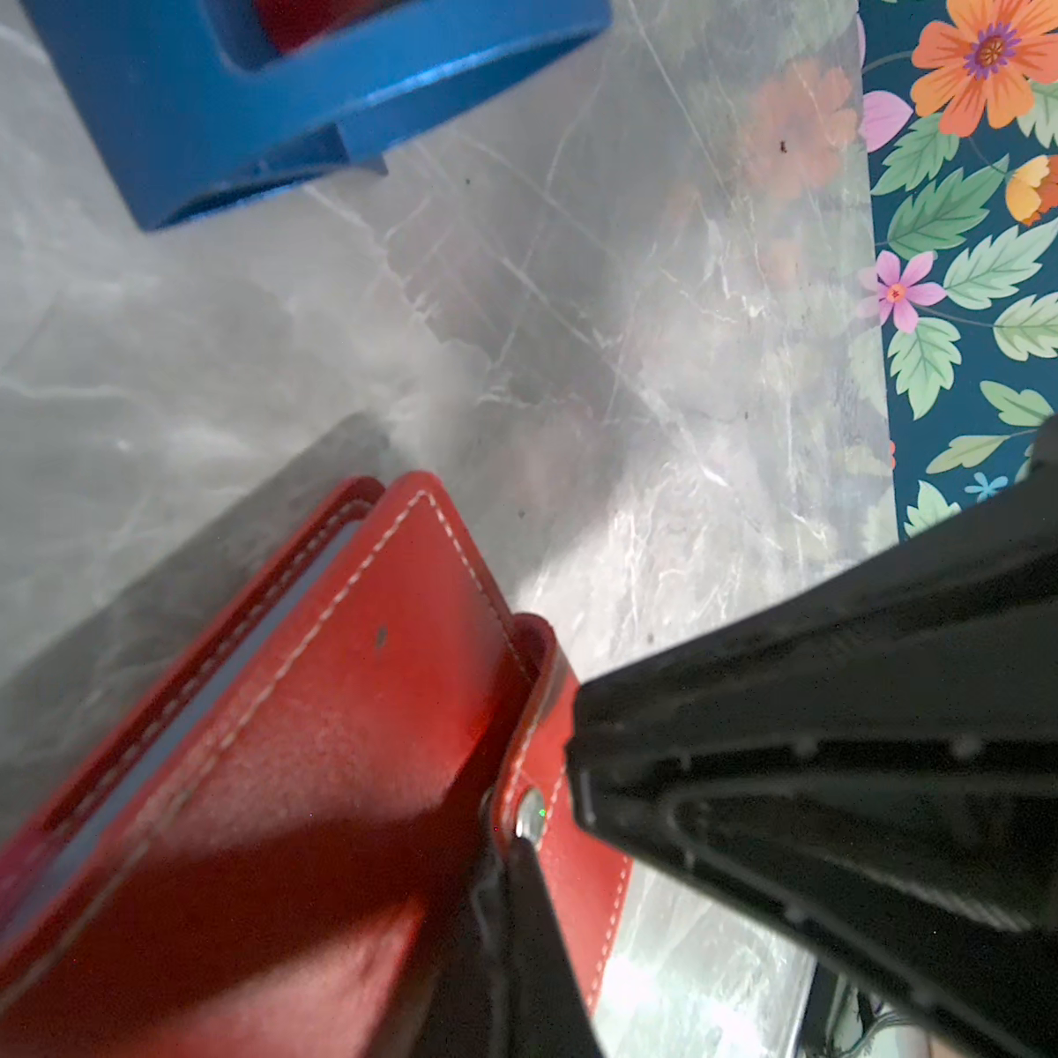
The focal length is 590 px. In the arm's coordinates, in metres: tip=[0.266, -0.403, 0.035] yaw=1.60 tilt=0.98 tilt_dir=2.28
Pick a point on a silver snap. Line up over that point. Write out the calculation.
Silver snap: pixel (529, 815)
Where the gripper would land: (434, 830)
Error right in the image ≈ 0.001 m
Error up in the image ≈ 0.008 m
Image right, in the arm's axes = (cos(yaw), sin(yaw)) = (cos(1.60), sin(1.60)) = (-0.029, 1.000)
Image up, in the arm's axes = (-sin(yaw), cos(yaw)) = (-1.000, -0.029)
Move = error right · image right + error up · image up = 0.001 · (-0.029, 1.000) + 0.008 · (-1.000, -0.029) = (-0.008, 0.001) m
Target = tip + move = (0.266, -0.403) + (-0.008, 0.001) = (0.258, -0.402) m
Distance to move = √((-0.008)² + 0.001²) = 0.008 m
Lined up before the move (within 0.02 m)? 0.008 < 0.02, so yes
